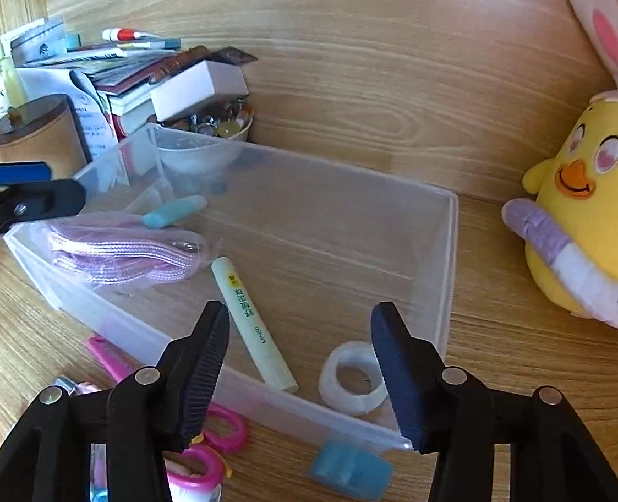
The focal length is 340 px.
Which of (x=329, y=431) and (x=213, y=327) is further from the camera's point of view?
(x=329, y=431)

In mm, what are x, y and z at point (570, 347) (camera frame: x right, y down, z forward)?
(214, 83, 208)

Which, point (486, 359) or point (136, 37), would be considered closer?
point (486, 359)

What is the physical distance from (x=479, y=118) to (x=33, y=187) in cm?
35.7

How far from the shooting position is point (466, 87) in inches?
10.53

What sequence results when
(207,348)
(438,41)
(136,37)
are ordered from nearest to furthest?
1. (207,348)
2. (438,41)
3. (136,37)

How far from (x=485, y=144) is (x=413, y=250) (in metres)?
0.150

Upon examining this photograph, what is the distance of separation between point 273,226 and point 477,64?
24.1 centimetres

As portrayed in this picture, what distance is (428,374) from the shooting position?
0.260ft

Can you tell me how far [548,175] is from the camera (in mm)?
230

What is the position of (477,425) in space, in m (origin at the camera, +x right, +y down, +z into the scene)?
(0.036, 0.038, 0.059)

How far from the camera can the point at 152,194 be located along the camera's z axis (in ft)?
0.971

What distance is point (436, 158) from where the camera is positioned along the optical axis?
32.8 cm

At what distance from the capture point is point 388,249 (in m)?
0.265

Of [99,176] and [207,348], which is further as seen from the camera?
[99,176]

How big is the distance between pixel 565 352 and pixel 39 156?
486 mm

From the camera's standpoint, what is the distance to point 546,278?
0.216 meters

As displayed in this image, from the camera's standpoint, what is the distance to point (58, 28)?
30.5 cm

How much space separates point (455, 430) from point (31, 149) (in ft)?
1.143

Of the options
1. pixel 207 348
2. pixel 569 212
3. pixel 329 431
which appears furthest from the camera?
pixel 569 212

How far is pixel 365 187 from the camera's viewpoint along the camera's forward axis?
0.235 m

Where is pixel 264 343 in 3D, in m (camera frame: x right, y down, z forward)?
(-0.027, 0.057, 0.204)

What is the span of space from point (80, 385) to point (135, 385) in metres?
0.163
